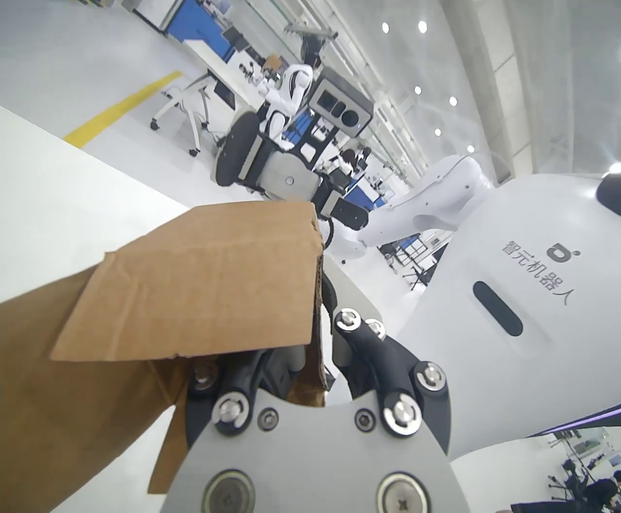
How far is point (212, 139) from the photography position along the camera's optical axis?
2.696m

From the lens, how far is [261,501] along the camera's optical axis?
0.142ft

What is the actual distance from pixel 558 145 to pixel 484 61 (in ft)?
6.510

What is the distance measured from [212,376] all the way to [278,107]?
2782 mm

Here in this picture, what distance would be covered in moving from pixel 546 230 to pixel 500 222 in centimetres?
4.8

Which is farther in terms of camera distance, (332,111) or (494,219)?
(494,219)

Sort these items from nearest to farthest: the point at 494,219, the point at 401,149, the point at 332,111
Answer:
the point at 332,111
the point at 494,219
the point at 401,149

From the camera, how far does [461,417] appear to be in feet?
0.919

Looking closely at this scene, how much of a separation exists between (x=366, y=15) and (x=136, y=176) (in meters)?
5.386

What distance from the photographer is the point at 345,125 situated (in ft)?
0.819

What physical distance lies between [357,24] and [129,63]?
4252 mm

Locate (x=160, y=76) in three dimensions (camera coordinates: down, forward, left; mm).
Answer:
(-2328, 2821, 2038)

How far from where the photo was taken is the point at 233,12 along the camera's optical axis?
4322mm

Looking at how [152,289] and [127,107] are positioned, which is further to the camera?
[127,107]

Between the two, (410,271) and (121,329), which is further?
(410,271)

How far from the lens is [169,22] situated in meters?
3.831

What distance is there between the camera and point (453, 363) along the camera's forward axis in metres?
0.285

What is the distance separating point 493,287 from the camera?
0.817 feet

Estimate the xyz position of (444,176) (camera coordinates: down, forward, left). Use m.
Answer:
(-0.135, 0.386, -0.214)

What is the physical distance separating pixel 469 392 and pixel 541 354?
10.0cm

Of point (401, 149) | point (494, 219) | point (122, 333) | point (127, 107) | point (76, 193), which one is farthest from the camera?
point (401, 149)

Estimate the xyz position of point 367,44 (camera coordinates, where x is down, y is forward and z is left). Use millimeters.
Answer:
(-4302, 4490, -1014)

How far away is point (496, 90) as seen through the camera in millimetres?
3950
